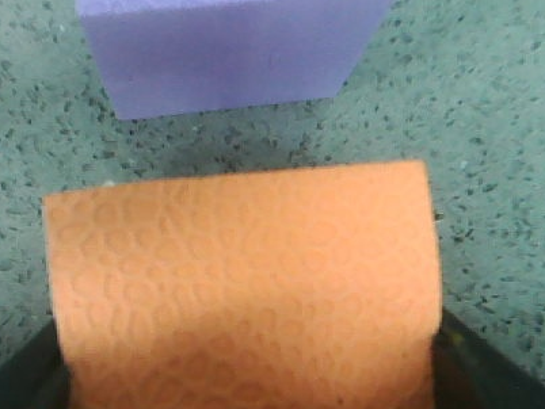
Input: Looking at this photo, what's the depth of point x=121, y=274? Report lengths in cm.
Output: 9.7 cm
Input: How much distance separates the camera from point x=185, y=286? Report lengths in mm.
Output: 98 mm
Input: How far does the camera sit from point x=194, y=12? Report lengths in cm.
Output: 12.1 cm
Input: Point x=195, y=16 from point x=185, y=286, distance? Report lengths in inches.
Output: 2.1 in
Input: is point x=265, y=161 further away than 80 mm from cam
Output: yes
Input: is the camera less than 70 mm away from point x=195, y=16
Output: no
